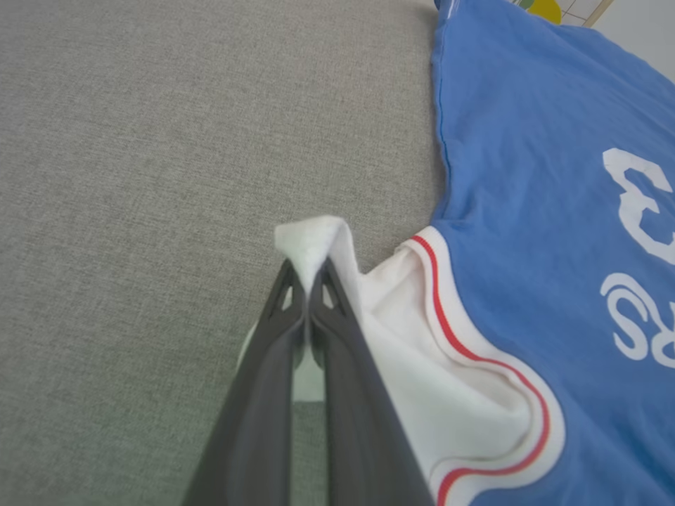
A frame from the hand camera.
(1) What's the z-distance of the spot at (249, 154) from the camera?
(1) 9 centimetres (2) 17 centimetres
Solution: (2)
(2) Does the spot at (44, 27) fall at a range of less than 11 centimetres from the camera?
(1) Yes (2) No
Solution: (2)
(3) What's the depth of the spot at (330, 355) in this frame?
(1) 14 centimetres (2) 7 centimetres (3) 26 centimetres
Solution: (2)
(4) As seen in the photo, which lies farther from the camera: the spot at (598, 89) or the spot at (86, 184)?
(1) the spot at (598, 89) (2) the spot at (86, 184)
Solution: (1)
(5) Depth to the spot at (519, 359), please.
(1) 39 centimetres (2) 15 centimetres (3) 24 centimetres
Solution: (2)
(6) What distance separates the spot at (167, 200) from the camera?
(1) 7 centimetres (2) 15 centimetres (3) 69 centimetres (4) 32 centimetres
Solution: (2)
